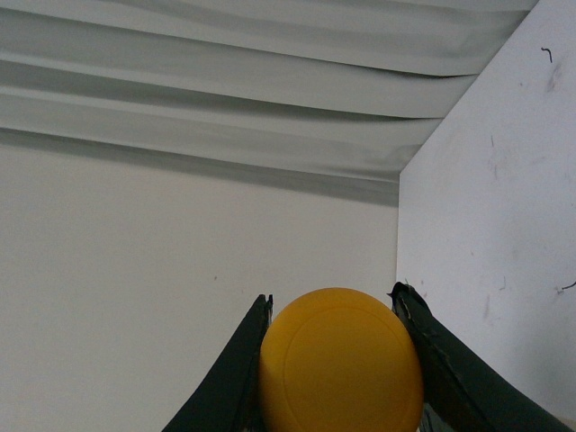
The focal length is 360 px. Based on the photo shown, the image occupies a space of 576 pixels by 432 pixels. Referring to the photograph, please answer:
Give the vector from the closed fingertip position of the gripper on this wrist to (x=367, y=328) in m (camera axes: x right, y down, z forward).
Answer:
(0.009, 0.001, -0.022)

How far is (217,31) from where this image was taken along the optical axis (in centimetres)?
49.1

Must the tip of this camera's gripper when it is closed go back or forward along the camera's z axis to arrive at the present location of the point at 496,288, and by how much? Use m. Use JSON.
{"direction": "forward", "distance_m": 0.368}

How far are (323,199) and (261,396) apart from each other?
81.1 centimetres

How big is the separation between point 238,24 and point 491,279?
0.48 m

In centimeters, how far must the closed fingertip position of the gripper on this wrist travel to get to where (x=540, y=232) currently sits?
41.1

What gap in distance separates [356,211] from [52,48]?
0.67m

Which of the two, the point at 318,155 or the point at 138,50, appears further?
the point at 318,155

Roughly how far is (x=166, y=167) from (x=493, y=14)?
702mm

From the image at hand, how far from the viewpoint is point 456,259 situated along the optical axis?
58.0 centimetres

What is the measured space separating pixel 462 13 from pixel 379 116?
230mm

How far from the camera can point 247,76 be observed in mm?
571

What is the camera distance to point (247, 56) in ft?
1.75

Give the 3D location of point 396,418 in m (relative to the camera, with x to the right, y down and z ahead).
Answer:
(0.022, 0.040, 0.071)

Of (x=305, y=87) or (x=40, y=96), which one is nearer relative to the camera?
(x=305, y=87)

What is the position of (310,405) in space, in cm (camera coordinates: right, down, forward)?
(0.4, 3.6, 7.0)

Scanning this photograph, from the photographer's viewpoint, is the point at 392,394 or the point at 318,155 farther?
the point at 318,155

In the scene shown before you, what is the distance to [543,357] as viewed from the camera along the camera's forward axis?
0.37m

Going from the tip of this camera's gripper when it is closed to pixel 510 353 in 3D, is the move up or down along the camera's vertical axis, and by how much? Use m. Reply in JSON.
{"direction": "down", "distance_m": 0.137}

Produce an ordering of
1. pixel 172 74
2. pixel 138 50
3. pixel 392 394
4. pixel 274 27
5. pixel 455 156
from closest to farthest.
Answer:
pixel 392 394 → pixel 274 27 → pixel 138 50 → pixel 172 74 → pixel 455 156

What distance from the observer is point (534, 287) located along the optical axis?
0.40 meters

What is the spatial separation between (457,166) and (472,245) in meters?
0.15

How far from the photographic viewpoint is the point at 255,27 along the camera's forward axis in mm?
483

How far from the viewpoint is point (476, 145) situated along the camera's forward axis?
55.8cm

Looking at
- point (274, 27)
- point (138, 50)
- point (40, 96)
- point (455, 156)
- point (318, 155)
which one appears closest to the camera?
point (274, 27)

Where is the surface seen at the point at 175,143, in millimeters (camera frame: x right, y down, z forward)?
(-260, -176, 819)

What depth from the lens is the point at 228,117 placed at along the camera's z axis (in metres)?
0.70
